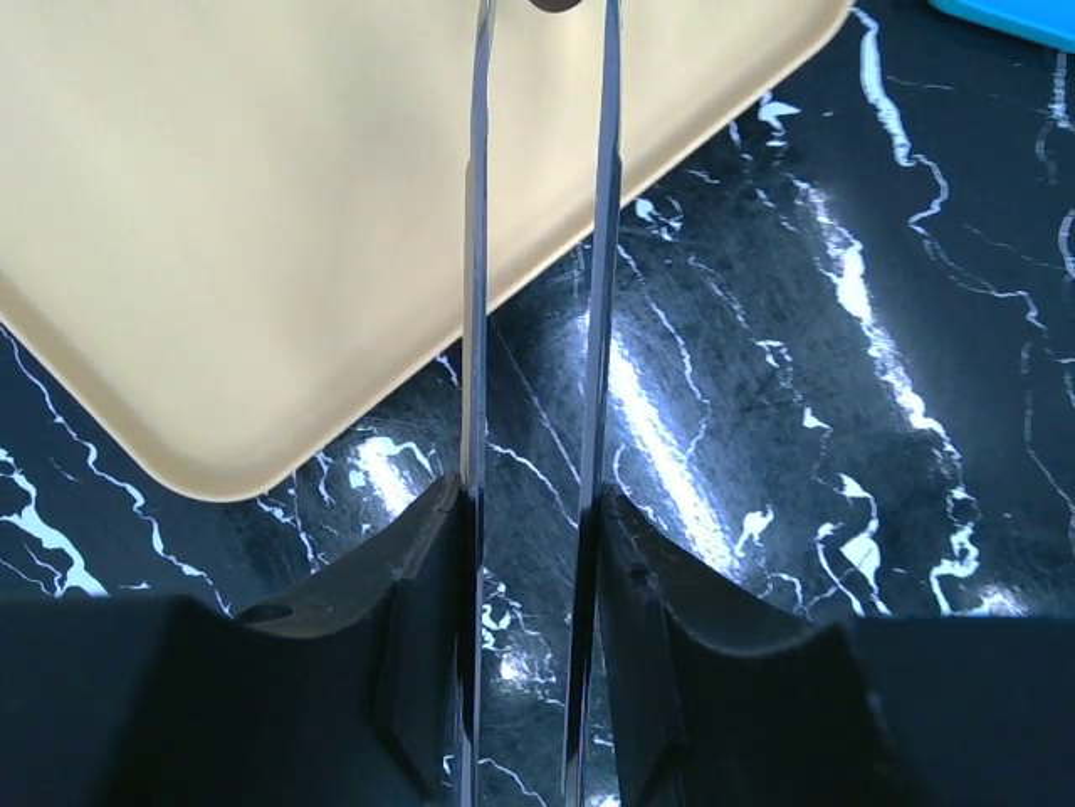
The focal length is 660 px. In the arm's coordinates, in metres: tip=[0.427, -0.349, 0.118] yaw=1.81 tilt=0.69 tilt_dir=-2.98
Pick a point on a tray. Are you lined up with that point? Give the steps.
Tray: at (232, 175)
Spot straight below the gripper: (519, 412)
Offset right in the picture ≈ -0.100 m
Offset up in the picture ≈ 0.084 m
Picture right, in the arm's axes = (cos(yaw), sin(yaw)) = (cos(1.81), sin(1.81)) = (-0.237, 0.972)
Picture up, in the arm's axes = (-sin(yaw), cos(yaw)) = (-0.972, -0.237)
Move = offset right × picture right + offset up × picture up = -0.100 × (-0.237, 0.972) + 0.084 × (-0.972, -0.237) = (-0.058, -0.117) m
New position = tip + move = (0.427, -0.349) + (-0.058, -0.117) = (0.369, -0.466) m
Length of the move = √((-0.058)² + (-0.117)²) = 0.131 m
Lined up (within 0.02 m)? 0.131 ≥ 0.02, so no
